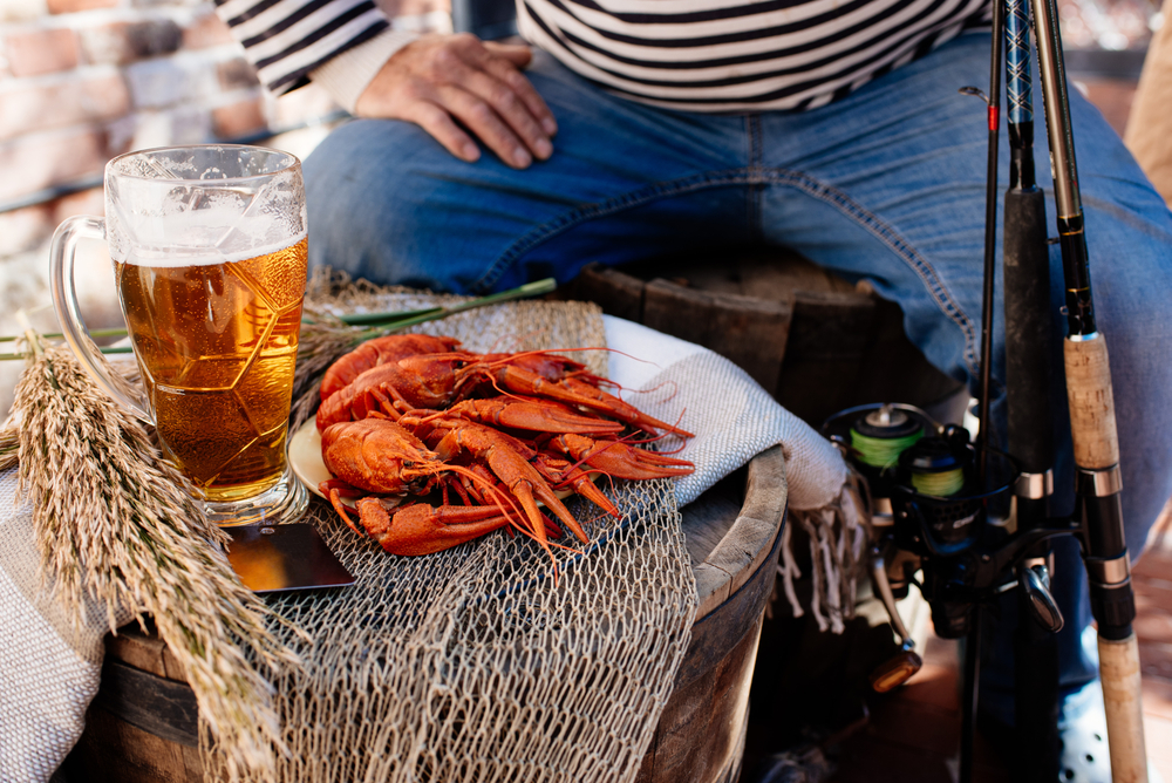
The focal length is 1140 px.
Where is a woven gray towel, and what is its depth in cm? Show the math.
Location: (740, 440)
Edges: (608, 315), (857, 573)
Size in the image = sqrt((857 - 608)^2 + (573 - 315)^2) = 359 px
True size ≈ 19.0 cm
Depth = focal length * true size / size in the image = 1140 * 19.0 / 359 = 60.3 cm
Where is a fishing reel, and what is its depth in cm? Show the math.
Location: (932, 521)
Edges: (892, 403), (969, 628)
Size in the image = sqrt((969 - 892)^2 + (628 - 403)^2) = 238 px
True size ≈ 13.1 cm
Depth = focal length * true size / size in the image = 1140 * 13.1 / 238 = 62.7 cm
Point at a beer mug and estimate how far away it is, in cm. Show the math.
Location: (205, 311)
Edges: (177, 149), (240, 522)
Size in the image = sqrt((240 - 177)^2 + (522 - 149)^2) = 378 px
True size ≈ 16.4 cm
Depth = focal length * true size / size in the image = 1140 * 16.4 / 378 = 49.5 cm
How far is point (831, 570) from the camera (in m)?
0.633
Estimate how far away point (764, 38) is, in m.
0.731
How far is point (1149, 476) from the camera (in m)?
0.671
